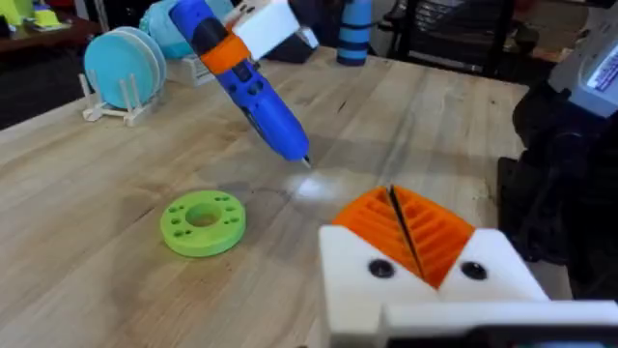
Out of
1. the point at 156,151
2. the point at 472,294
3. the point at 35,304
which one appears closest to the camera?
the point at 472,294

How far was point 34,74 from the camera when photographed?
9.298ft

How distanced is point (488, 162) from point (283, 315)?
0.416m

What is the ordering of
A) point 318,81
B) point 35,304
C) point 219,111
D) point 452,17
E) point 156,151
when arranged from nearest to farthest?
1. point 35,304
2. point 156,151
3. point 219,111
4. point 318,81
5. point 452,17

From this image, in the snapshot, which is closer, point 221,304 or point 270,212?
point 221,304

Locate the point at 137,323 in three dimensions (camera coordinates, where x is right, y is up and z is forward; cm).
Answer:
(-14.6, -12.6, 30.3)

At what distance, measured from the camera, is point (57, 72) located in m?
2.905

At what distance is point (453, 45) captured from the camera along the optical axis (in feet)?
5.259

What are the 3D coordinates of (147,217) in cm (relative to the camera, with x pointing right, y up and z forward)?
(-18.5, -4.6, 40.8)

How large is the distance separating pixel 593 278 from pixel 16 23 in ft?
5.866

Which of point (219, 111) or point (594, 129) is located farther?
point (219, 111)

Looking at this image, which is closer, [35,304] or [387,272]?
[387,272]

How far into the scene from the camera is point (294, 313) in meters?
0.320

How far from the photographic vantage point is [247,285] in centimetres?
34.1

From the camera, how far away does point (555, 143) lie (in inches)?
14.20

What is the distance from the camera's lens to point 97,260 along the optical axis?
355 mm

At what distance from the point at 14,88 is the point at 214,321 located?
3.197 m

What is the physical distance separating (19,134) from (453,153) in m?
0.675

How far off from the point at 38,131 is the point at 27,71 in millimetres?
3093

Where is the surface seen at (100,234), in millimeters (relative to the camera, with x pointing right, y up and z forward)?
(-224, -62, 382)

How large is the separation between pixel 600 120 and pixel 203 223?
420mm

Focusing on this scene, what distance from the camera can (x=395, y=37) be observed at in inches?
69.63

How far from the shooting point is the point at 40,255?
0.355 m
